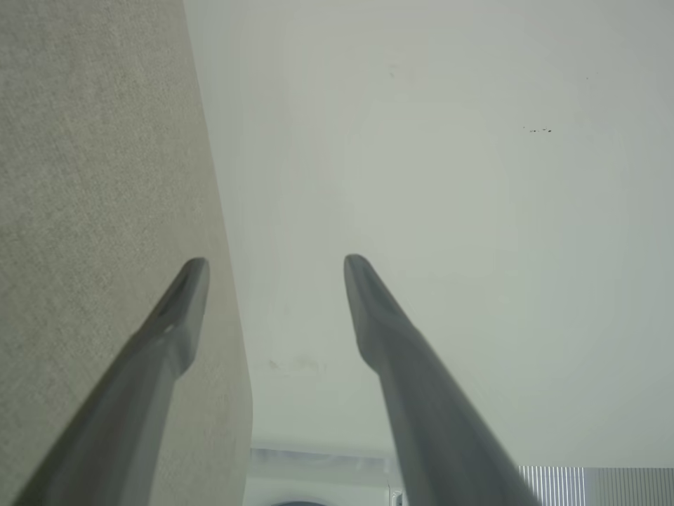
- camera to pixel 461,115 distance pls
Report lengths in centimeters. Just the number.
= 59.5
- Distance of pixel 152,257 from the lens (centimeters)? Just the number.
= 23.2
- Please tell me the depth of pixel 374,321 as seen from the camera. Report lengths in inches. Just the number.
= 3.3
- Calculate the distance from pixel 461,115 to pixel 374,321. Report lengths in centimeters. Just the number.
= 60.1
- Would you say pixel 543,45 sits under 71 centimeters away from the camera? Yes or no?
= Yes
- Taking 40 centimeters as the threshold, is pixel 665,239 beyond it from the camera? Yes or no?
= Yes
